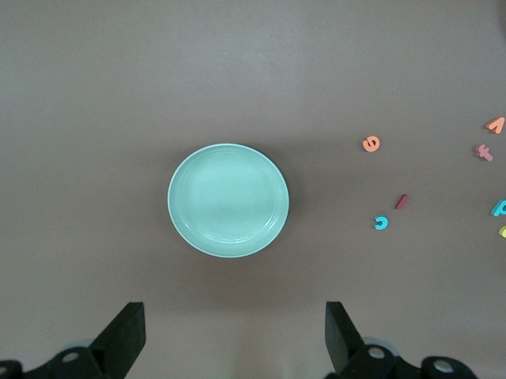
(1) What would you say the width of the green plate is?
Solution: ~19.7 centimeters
